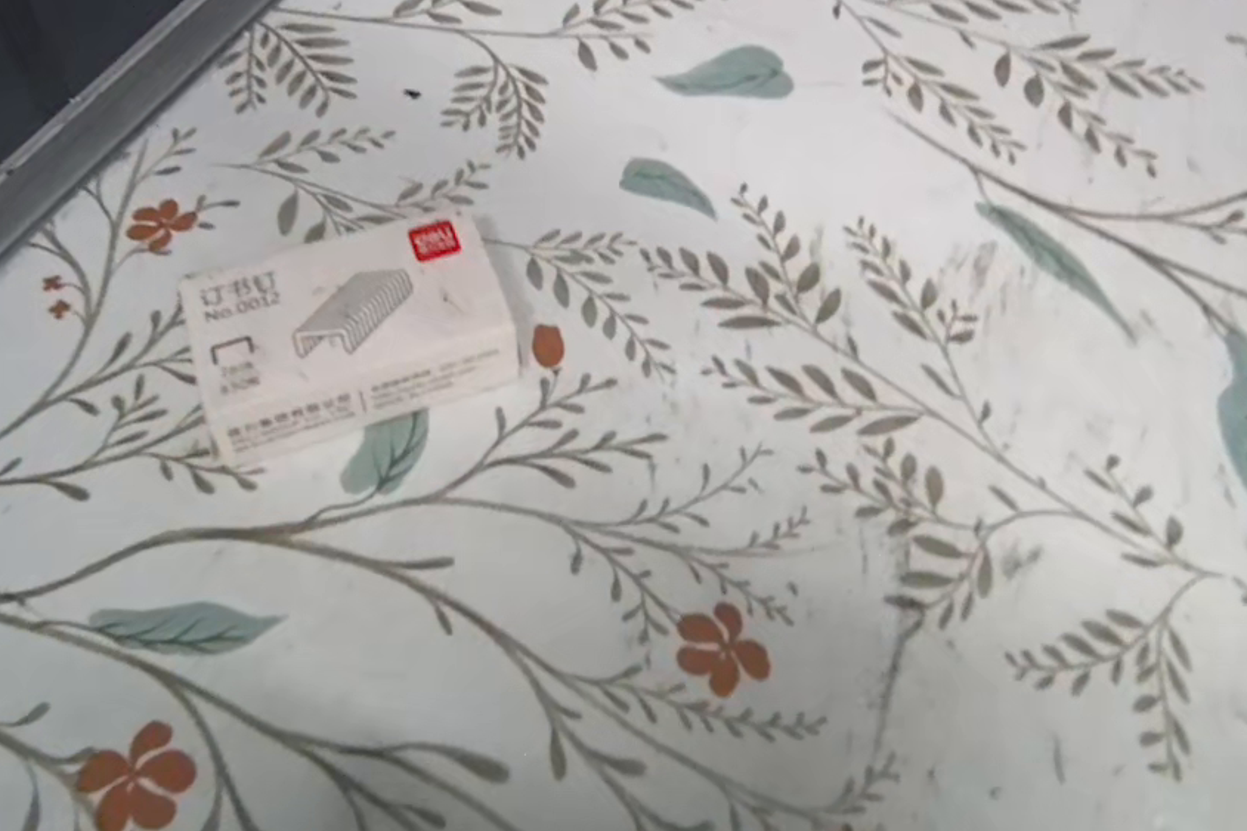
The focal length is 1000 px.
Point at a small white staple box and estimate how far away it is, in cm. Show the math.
Pixel: (353, 337)
Edges: (198, 375), (504, 293)
Span in pixels = sqrt((504 - 198)**2 + (375 - 293)**2) = 317 px
Actual span ~ 5.3 cm
Depth = focal length * actual span / span in pixels = 1000 * 5.3 / 317 = 16.7 cm
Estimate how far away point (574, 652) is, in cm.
16.0
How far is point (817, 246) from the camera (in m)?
0.21
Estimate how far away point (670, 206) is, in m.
0.21
